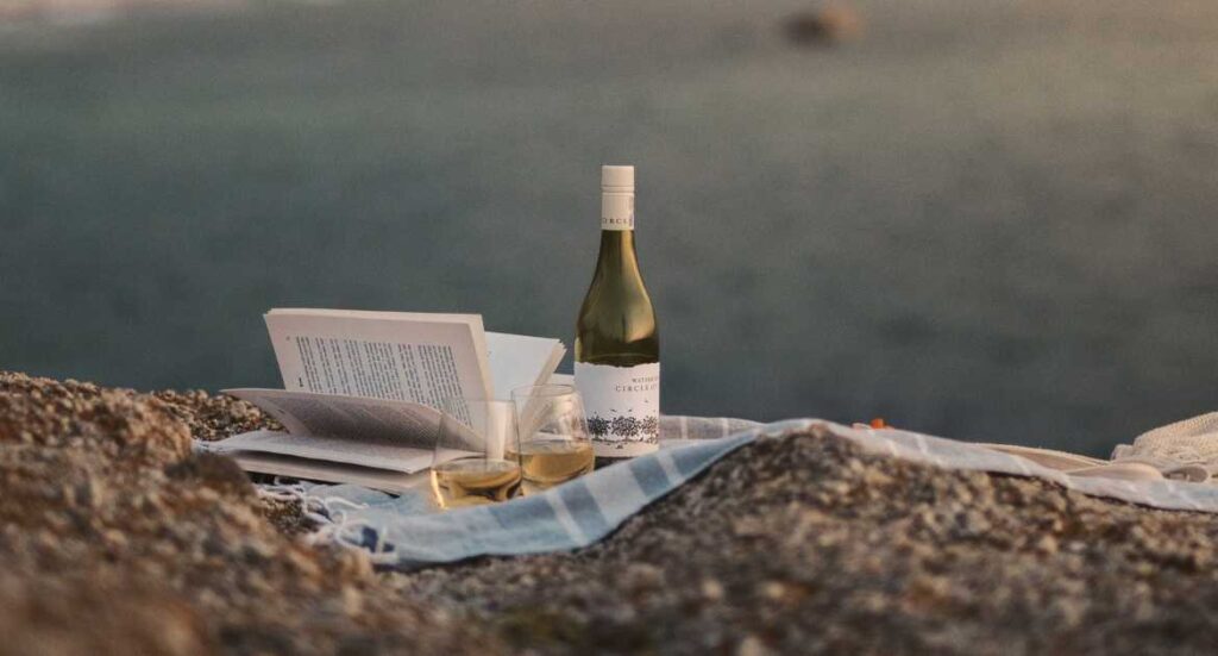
Question: the open book seen at [376, 391] vs the blue and white striped fabric seen at [522, 516], which is further away
Return JSON.
Answer: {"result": "open book"}

Question: From where this photo was taken, how far away is point [522, 418]? (in cm) Return JSON.
Answer: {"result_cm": 195}

Question: Of the two, point [408, 368] and point [877, 474], which is closest to the camera? Return JSON.
Answer: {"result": "point [877, 474]"}

Question: Along the viewing direction, how far away is the wine bottle seen at [619, 335]? (in cm) Return JSON.
Answer: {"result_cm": 221}

